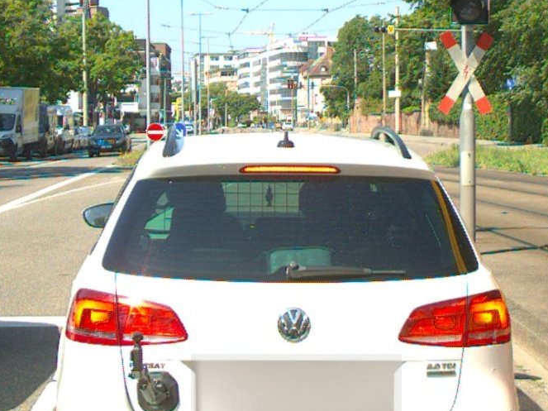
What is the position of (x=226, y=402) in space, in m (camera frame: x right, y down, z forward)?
(-0.16, 0.62, 4.44)

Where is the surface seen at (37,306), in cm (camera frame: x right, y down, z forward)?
(-196, 79, 1109)

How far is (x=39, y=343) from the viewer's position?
30.6ft

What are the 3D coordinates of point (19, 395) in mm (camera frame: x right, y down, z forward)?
(-1411, 999, 7461)

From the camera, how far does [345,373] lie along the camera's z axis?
448cm

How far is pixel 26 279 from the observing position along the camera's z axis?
42.1 feet

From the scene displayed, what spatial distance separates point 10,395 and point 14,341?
1863 mm

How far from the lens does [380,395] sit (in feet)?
14.3

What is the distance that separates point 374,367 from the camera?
4472mm

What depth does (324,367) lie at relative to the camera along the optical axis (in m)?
4.46

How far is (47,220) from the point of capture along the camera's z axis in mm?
20434

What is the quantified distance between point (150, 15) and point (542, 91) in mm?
17047

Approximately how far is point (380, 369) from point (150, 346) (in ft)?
2.52

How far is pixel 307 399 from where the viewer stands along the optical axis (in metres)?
4.61

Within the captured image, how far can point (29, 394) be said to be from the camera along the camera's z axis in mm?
7541
